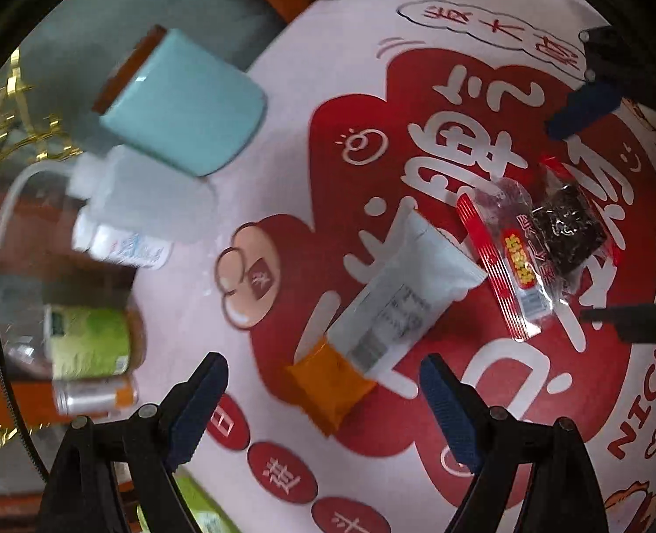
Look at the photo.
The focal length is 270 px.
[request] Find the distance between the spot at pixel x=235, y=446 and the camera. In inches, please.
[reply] 6.9 inches
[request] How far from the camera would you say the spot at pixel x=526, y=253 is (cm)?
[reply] 11.0 centimetres
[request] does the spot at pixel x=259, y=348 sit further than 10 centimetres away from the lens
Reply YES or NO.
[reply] YES
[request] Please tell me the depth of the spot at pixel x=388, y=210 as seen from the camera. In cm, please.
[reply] 15.9 centimetres
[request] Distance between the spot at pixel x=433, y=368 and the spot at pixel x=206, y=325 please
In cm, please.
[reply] 17.8 centimetres
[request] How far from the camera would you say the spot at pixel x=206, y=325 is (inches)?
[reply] 8.0 inches
